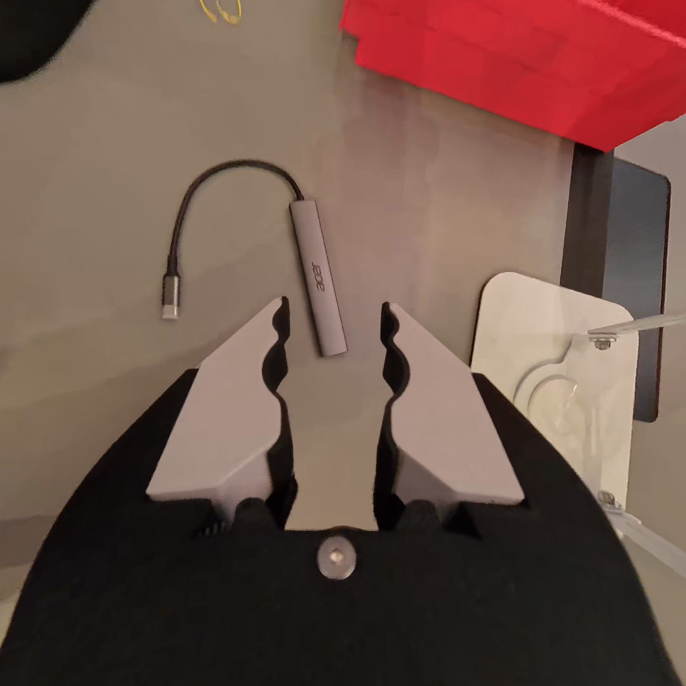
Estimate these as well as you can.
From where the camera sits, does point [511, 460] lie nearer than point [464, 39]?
Yes.
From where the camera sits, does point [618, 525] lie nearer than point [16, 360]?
No.
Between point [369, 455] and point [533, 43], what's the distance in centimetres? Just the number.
32.2
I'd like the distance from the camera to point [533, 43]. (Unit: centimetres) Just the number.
22.8
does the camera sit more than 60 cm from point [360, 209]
No.
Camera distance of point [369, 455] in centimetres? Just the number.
25.3
